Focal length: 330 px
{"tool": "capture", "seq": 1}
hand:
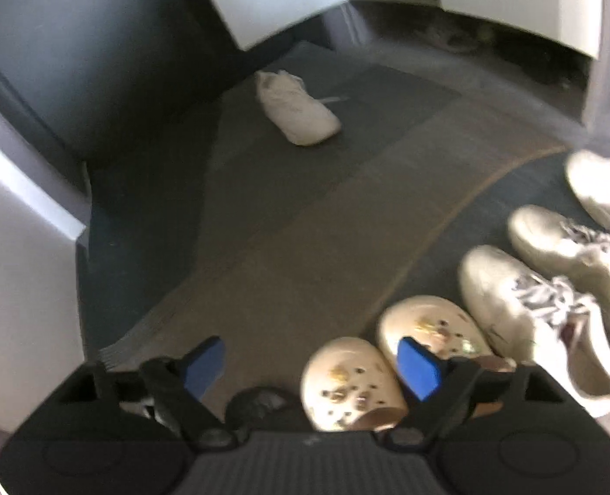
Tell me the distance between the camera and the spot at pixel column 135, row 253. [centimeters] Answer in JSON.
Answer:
{"estimate_cm": 74.0}
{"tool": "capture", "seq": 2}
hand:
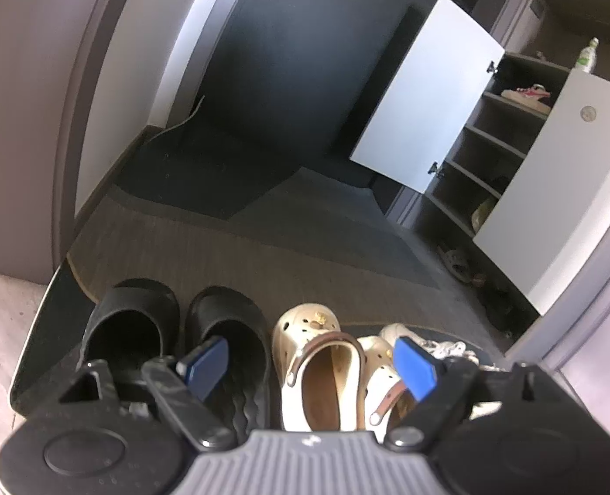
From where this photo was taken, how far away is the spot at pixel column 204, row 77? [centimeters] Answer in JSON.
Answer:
{"estimate_cm": 108.1}
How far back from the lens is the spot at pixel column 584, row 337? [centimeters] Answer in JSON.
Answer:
{"estimate_cm": 86.5}
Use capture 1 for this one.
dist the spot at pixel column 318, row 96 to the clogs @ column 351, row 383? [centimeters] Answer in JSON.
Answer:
{"estimate_cm": 73.3}
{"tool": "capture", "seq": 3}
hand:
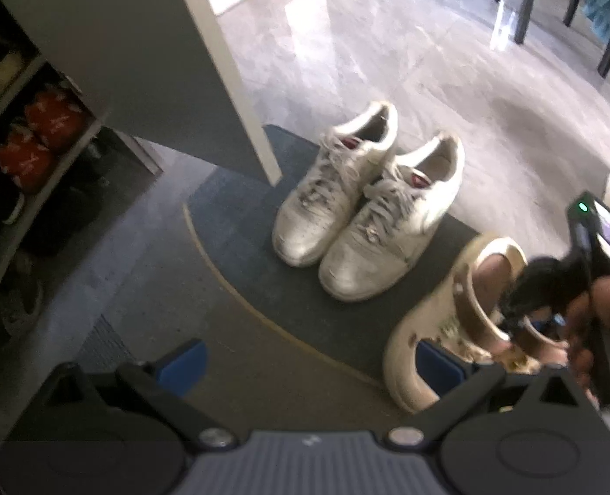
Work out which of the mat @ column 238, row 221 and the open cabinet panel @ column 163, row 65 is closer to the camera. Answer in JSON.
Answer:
{"estimate": "open cabinet panel"}
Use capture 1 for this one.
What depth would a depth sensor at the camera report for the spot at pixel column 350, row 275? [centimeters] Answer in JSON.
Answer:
{"estimate_cm": 50.1}
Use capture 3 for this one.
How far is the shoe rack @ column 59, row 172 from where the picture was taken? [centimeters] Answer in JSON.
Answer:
{"estimate_cm": 42.7}
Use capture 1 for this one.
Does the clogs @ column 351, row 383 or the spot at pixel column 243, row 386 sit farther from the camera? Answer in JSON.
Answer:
{"estimate": "spot at pixel column 243, row 386"}
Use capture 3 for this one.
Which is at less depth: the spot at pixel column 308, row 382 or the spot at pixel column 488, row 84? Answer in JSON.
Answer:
{"estimate": "spot at pixel column 308, row 382"}
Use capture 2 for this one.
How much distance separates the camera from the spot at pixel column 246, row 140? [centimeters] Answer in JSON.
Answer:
{"estimate_cm": 127.7}
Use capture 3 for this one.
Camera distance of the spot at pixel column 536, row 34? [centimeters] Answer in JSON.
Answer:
{"estimate_cm": 67.8}
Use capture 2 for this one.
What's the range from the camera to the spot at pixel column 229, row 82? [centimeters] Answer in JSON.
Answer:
{"estimate_cm": 112.9}
